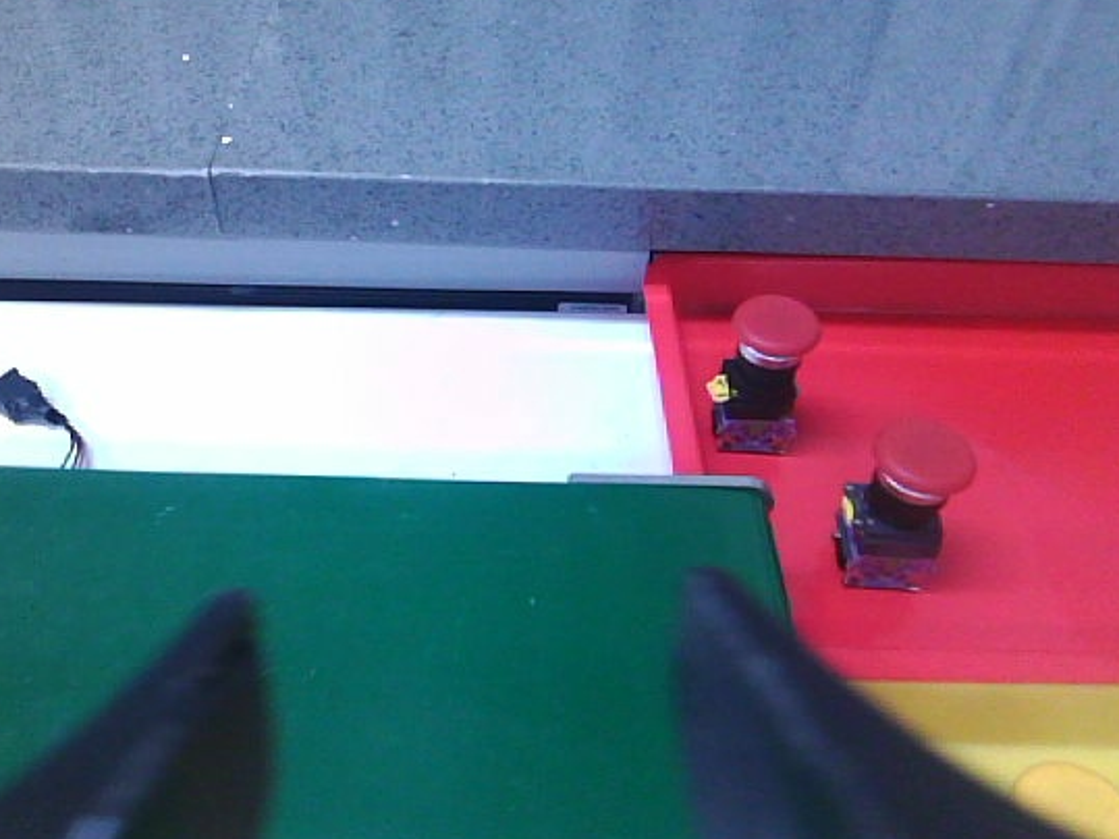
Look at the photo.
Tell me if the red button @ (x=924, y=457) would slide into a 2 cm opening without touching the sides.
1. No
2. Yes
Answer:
1. No
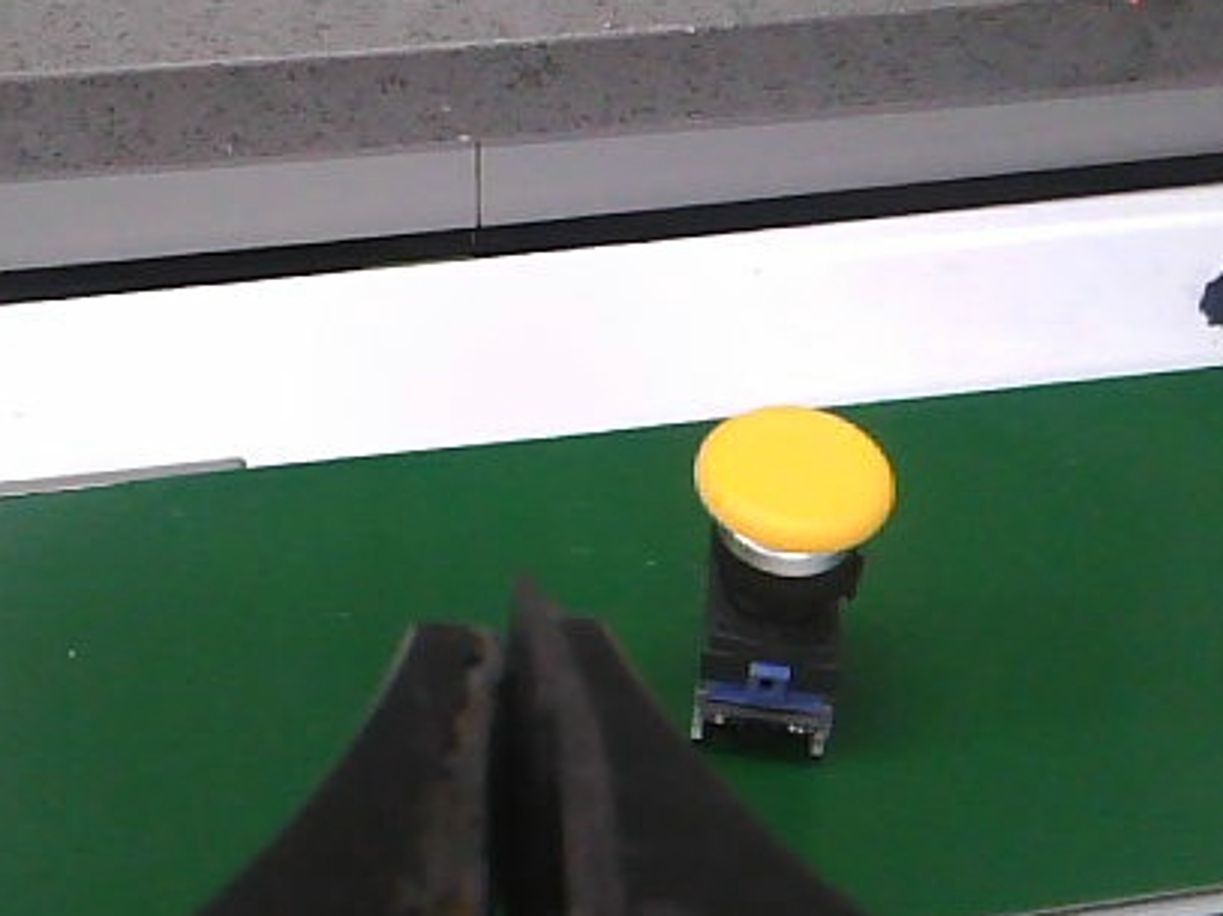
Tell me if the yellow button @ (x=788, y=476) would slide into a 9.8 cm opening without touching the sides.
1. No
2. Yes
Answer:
2. Yes
